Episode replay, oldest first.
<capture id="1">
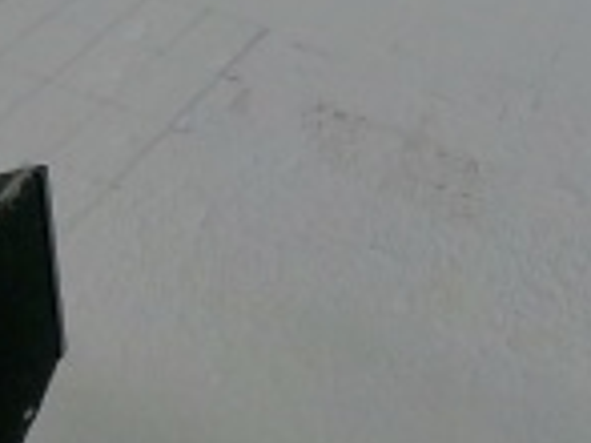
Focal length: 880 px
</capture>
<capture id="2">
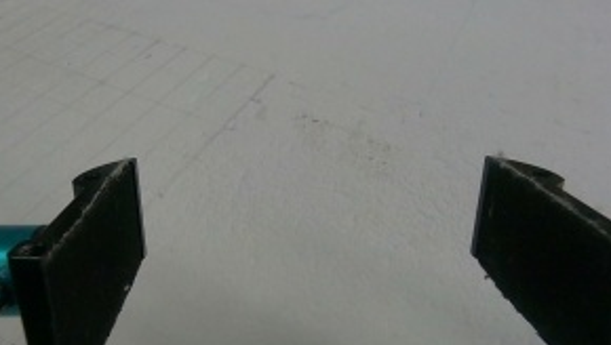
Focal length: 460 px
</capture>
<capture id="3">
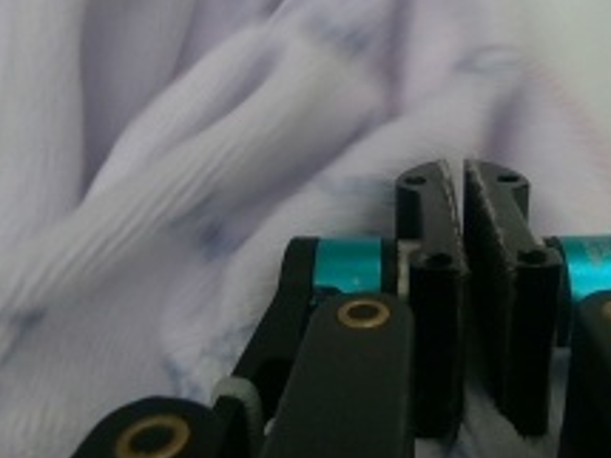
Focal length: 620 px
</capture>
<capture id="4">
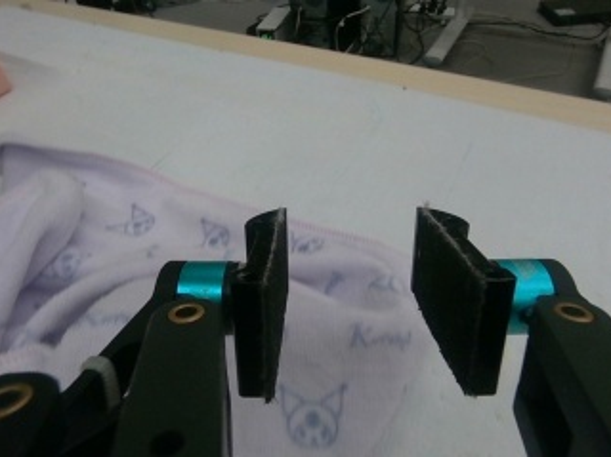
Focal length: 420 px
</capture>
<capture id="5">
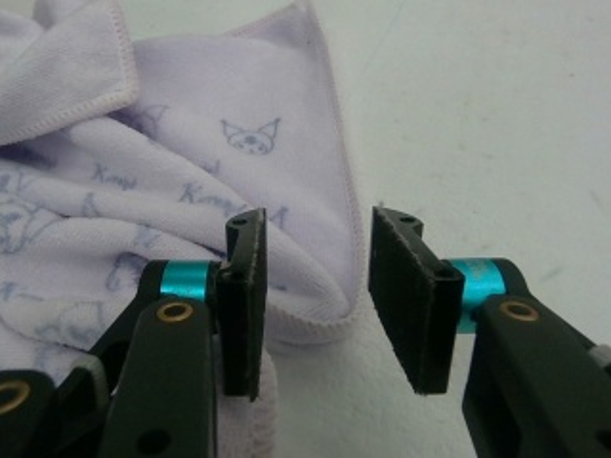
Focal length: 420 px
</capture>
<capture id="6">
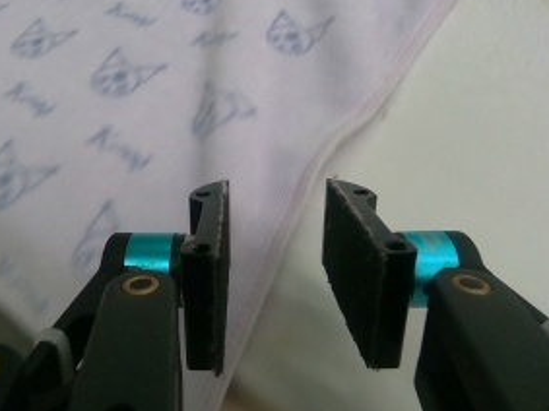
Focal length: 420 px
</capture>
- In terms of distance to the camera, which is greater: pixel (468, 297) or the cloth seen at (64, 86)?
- the cloth seen at (64, 86)
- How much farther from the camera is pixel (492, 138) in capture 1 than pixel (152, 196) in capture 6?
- 90 millimetres
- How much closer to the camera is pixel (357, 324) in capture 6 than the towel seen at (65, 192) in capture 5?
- 60 millimetres
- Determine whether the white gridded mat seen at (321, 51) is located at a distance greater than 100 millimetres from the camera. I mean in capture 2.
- yes
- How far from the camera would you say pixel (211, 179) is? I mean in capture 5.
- 142 millimetres
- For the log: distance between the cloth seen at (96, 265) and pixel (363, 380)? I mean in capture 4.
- 155 millimetres
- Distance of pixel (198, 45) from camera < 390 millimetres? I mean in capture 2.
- yes
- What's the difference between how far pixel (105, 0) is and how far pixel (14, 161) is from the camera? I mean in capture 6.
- 59 millimetres
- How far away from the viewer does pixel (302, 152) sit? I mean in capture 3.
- 136 millimetres
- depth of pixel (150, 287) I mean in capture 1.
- 180 millimetres
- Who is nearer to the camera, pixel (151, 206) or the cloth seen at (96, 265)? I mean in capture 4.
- the cloth seen at (96, 265)
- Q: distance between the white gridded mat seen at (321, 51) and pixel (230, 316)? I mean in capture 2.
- 163 millimetres
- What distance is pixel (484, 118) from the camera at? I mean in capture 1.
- 217 millimetres
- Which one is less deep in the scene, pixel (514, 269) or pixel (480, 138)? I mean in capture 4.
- pixel (514, 269)
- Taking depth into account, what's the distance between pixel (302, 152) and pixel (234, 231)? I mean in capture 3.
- 23 millimetres
